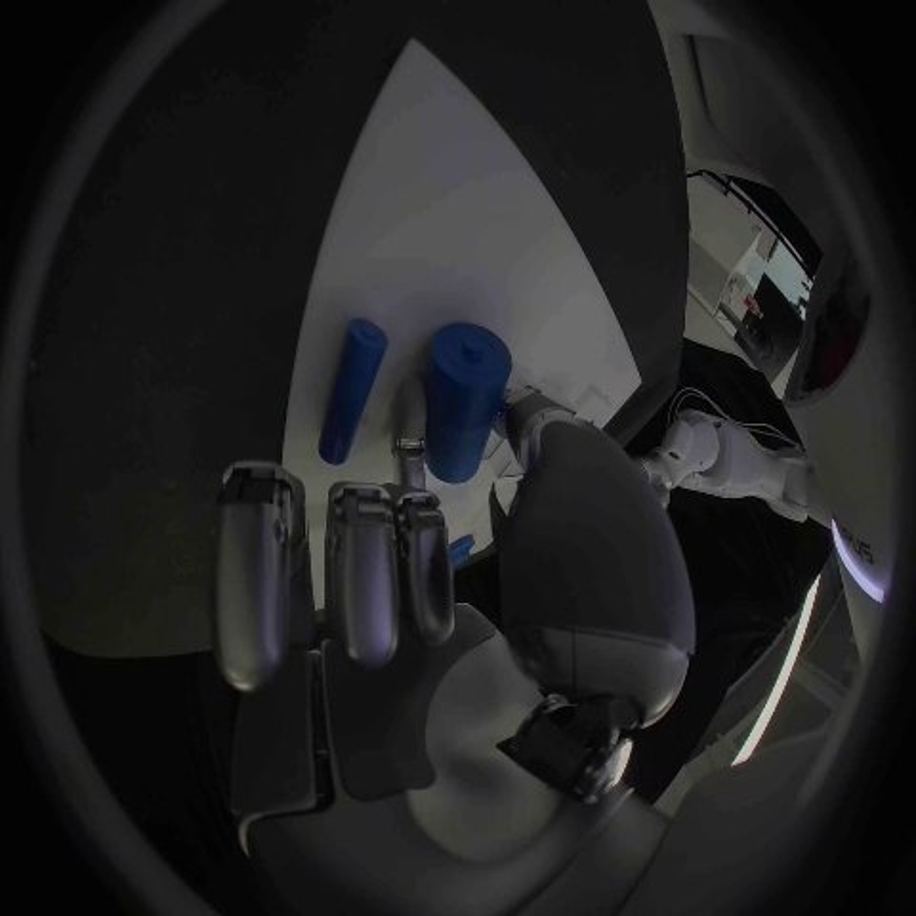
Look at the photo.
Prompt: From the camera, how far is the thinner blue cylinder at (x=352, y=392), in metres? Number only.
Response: 0.083

